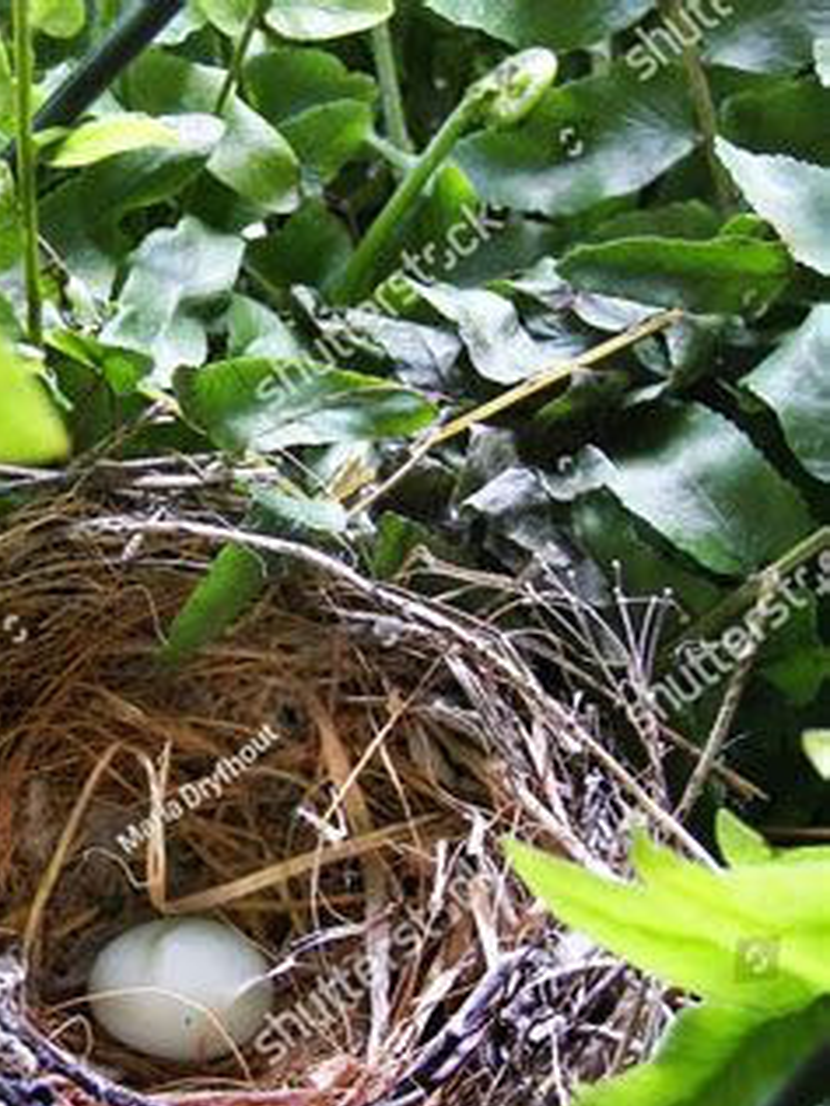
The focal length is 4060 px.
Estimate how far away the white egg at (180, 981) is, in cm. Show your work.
Edge pixels: (87, 989), (274, 989)
Physical size ≈ 2.8 cm
Size in the image = 274 − 87 = 187 px
Distance = focal length × physical size ÷ size in the image = 4060 × 2.8 ÷ 187 = 60.8 cm
